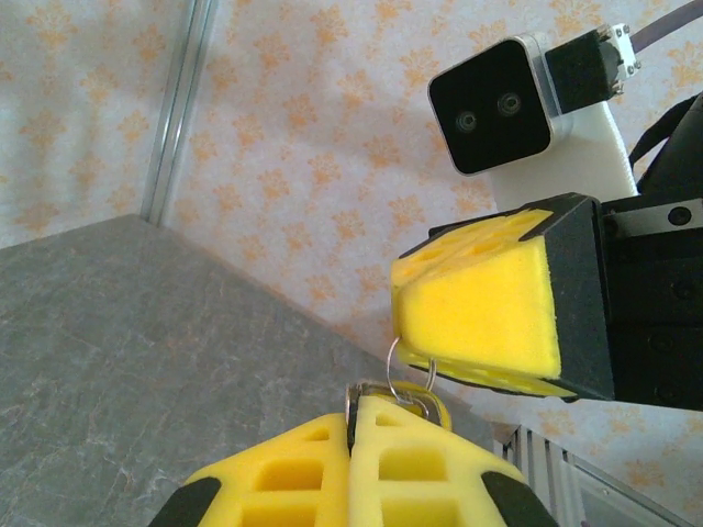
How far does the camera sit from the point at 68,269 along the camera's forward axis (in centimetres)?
57.7

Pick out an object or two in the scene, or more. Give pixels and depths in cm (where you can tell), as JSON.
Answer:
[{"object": "keyring", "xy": [395, 356]}, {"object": "patterned wall", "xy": [309, 132], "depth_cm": 65.7}]

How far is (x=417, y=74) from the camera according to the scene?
1.904 feet

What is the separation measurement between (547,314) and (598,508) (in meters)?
0.662

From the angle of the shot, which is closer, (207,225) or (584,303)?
(584,303)

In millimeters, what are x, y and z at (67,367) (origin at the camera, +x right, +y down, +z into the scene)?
(-295, 109, 453)

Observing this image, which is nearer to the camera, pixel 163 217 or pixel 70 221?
pixel 70 221

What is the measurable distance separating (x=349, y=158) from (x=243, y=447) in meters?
0.418

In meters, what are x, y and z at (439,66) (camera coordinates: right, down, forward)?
(0.124, -0.262, 0.568)

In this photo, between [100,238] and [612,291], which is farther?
[100,238]

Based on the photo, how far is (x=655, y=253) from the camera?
0.139 metres

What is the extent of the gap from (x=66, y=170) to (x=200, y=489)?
669 mm

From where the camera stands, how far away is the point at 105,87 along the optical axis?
58.5cm

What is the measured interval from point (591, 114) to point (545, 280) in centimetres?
8.9

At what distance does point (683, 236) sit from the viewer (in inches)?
5.24

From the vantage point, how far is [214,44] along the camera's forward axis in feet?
2.171

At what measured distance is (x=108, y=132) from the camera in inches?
24.67

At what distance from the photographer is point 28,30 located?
46.5 cm
